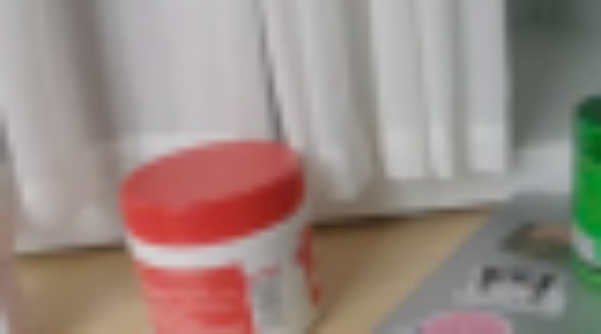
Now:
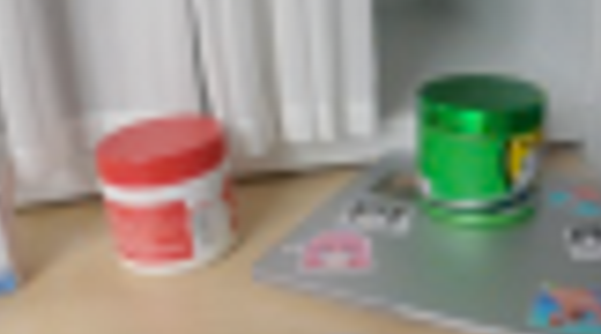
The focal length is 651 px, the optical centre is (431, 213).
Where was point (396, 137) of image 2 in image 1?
[537, 173]
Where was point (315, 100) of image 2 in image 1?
[427, 121]
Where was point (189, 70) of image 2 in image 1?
[255, 80]
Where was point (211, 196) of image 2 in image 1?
[280, 257]
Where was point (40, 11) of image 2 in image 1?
[58, 3]
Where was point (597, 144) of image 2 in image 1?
out of view
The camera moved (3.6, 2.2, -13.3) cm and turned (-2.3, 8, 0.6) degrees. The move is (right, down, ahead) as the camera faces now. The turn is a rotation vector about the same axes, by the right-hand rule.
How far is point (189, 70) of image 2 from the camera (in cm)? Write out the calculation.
In image 1: (255, 80)
Lens distortion: too large to triangulate
Estimated depth ≈ 47.5 cm
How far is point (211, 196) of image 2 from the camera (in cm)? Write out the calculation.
In image 1: (280, 257)
Lens distortion: too large to triangulate
Estimated depth ≈ 42.6 cm
